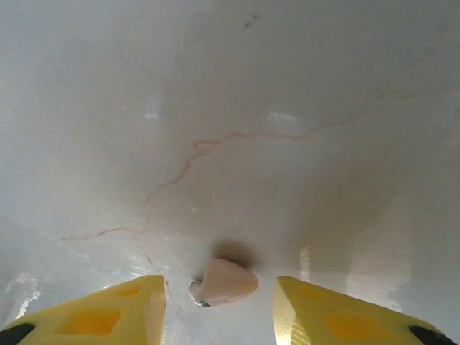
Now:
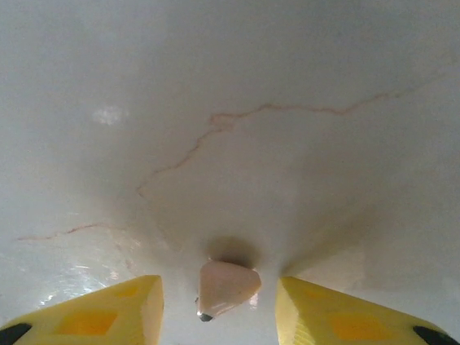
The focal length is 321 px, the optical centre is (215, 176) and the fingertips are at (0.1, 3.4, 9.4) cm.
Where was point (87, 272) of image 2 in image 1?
[118, 267]
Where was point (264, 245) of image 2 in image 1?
[259, 245]
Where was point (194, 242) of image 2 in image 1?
[200, 244]
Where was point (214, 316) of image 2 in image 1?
[216, 305]
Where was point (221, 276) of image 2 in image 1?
[223, 272]
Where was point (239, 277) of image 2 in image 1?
[236, 274]
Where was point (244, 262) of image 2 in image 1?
[245, 260]
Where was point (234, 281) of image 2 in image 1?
[233, 277]
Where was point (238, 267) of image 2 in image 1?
[237, 264]
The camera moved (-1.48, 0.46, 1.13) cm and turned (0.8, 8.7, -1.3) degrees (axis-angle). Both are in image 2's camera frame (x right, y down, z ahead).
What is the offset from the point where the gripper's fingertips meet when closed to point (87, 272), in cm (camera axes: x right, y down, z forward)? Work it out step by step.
In image 1: (118, 267)
Lens distortion: small
Without the rotation = (118, 267) rotated by (-0.8, -8.7, 1.3) degrees = (59, 275)
Shift in x = 59 - 87 = -28 px
Pixels from centre = 59 - 215 = -156 px
Depth = (focal length * move right - pixels from centre * move ahead) / shift = (321 * (-1.48) - (-156) * 1.13) / (-28) = (-475.08 - (-176.28)) / (-28) = -298.8 / (-28) = 10.7 cm
Right of the camera = (x - centre x) * depth / focal length = (87 - 215) * 10.7 / 321 = -4.3 cm
Down from the camera = (y - centre y) * depth / focal length = (272 - 176) * 10.7 / 321 = 3.2 cm
Offset = (right, down, depth) - fingertips = (-4.3, 3.2, 10.7) - (0.1, 3.4, 9.4) = (-4.4, -0.2, 1.3) cm
Between the fingers? maybe
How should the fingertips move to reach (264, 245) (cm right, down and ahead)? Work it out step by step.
In image 1: (259, 245)
Lens distortion: small
Without the rotation = (259, 245) rotated by (-0.8, -8.7, 1.3) degrees = (208, 250)
Shift in x = 208 - 264 = -56 px
Pixels from centre = 208 - 215 = -7 px
Depth = (focal length * move right - pixels from centre * move ahead) / shift = (321 * (-1.48) - (-7) * 1.13) / (-56) = (-475.08 - (-7.91)) / (-56) = -467.17 / (-56) = 8.3 cm
Right of the camera = (x - centre x) * depth / focal length = (264 - 215) * 8.3 / 321 = 1.3 cm
Down from the camera = (y - centre y) * depth / focal length = (245 - 176) * 8.3 / 321 = 1.8 cm
Offset = (right, down, depth) - fingertips = (1.3, 1.8, 8.3) - (0.1, 3.4, 9.4) = (1.2, -1.6, -1.1) cm
Between the fingers? no
